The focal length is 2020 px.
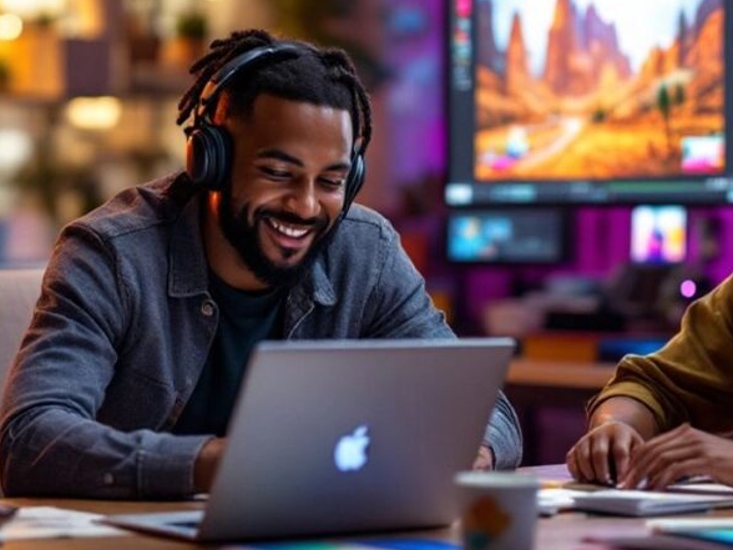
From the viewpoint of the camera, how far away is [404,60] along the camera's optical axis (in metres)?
6.49

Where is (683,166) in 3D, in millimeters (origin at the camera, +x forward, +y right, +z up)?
(4123, 643, 220)

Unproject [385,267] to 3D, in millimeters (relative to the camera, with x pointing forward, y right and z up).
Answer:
(2528, 24, 9)

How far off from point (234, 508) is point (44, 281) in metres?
0.69

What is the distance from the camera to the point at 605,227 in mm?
5950

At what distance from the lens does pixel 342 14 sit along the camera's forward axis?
652 centimetres

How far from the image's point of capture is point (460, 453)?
1.88 metres

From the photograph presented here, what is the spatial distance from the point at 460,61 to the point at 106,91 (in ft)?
8.25

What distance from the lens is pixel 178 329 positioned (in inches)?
93.2

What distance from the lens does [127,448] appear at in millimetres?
2033

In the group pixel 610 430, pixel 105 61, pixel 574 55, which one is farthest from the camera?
pixel 105 61

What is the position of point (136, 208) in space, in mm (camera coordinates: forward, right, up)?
(2424, -277, 80)

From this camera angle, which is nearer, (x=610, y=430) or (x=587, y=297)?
(x=610, y=430)

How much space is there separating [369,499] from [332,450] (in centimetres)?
8

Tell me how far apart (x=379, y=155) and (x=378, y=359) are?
476cm

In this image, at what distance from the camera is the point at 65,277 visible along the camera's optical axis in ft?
7.54

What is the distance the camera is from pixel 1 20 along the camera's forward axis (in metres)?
6.83

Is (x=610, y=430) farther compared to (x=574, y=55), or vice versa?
(x=574, y=55)

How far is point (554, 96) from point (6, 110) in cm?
296

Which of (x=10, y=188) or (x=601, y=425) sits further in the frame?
(x=10, y=188)

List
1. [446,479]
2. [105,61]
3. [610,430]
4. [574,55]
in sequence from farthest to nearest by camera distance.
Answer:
1. [105,61]
2. [574,55]
3. [610,430]
4. [446,479]

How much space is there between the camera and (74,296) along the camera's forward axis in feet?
7.49

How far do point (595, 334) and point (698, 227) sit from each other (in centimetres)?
41
